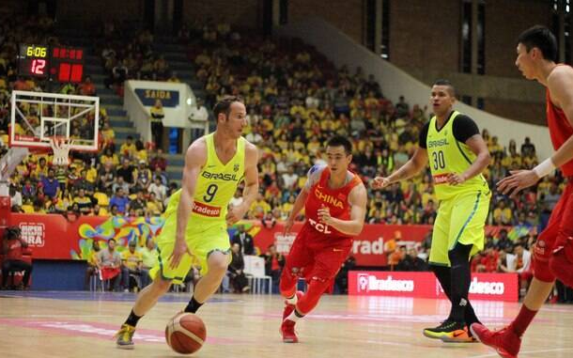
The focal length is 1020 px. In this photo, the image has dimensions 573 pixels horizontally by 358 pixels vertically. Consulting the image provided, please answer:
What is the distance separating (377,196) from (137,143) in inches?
265

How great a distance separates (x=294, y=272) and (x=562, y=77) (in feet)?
12.0

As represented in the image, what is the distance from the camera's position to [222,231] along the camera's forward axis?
27.1 feet

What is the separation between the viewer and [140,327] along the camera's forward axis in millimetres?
10477

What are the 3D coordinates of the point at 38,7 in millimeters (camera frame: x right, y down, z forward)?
(-7985, -5494, 32836)

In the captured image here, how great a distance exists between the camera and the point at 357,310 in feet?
52.2

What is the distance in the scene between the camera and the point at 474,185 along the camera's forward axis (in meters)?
9.60

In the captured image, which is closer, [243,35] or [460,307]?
[460,307]

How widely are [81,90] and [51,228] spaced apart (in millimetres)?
6163

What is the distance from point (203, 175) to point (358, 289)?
17.2m

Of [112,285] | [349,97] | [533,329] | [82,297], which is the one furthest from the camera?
[349,97]

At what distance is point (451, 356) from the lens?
792 cm

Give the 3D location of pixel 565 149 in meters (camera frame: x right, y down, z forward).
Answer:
(1.82, -0.19, 6.65)

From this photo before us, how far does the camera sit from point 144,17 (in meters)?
35.9

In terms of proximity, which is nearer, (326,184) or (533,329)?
(326,184)

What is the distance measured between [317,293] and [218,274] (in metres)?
1.47

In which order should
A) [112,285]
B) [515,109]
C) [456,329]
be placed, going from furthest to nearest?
[515,109]
[112,285]
[456,329]

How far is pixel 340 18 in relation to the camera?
39674mm

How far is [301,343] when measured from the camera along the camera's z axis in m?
8.96

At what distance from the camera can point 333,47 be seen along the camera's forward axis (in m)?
37.5

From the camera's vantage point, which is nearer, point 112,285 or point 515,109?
point 112,285

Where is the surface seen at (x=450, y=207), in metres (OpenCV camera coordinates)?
(1.54, 0.27, 9.65)

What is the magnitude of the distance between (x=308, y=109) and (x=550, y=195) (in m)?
8.09
